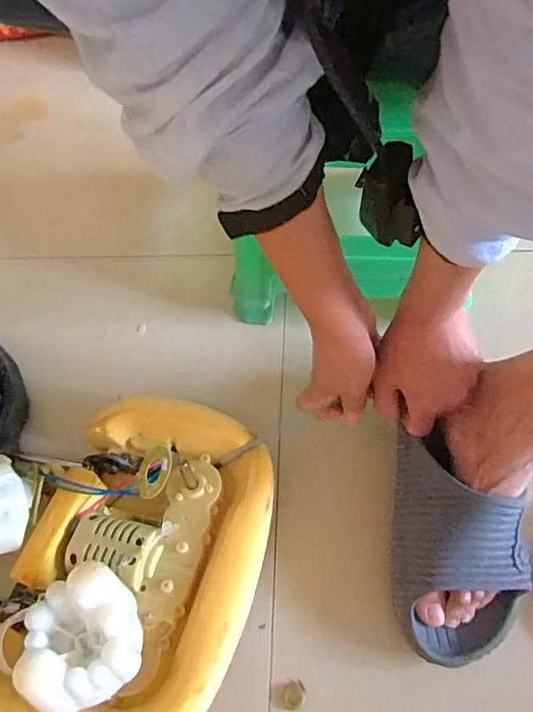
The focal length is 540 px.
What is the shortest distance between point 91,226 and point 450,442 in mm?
639

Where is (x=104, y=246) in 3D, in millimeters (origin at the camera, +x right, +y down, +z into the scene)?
(-241, -162, 805)

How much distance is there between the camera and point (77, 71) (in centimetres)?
103.4

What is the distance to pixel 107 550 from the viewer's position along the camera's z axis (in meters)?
0.444

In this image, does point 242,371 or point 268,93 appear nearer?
point 268,93

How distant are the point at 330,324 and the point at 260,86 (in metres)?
0.175

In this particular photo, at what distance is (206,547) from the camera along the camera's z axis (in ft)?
1.510

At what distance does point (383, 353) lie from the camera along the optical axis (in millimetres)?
431

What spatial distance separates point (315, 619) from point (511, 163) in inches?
16.43

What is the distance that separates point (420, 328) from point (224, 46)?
240 mm

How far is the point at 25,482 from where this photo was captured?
1.557ft

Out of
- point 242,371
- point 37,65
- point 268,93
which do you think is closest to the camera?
point 268,93

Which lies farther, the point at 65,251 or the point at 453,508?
the point at 65,251

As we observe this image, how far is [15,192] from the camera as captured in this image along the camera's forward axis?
0.874 m

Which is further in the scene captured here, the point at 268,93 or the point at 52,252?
the point at 52,252

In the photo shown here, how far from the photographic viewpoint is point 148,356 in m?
0.641

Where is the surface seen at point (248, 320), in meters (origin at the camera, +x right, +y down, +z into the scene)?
(-0.021, -0.043, 0.645)

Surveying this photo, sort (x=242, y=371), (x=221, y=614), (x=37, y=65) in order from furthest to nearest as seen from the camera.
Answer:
(x=37, y=65)
(x=242, y=371)
(x=221, y=614)

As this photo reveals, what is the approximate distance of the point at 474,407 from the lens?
437mm

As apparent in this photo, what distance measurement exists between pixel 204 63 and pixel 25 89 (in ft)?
3.111

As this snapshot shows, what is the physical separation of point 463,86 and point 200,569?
0.393m

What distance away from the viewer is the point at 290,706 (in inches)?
17.05

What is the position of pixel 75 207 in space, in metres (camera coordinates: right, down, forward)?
(-0.303, -0.236, 0.863)
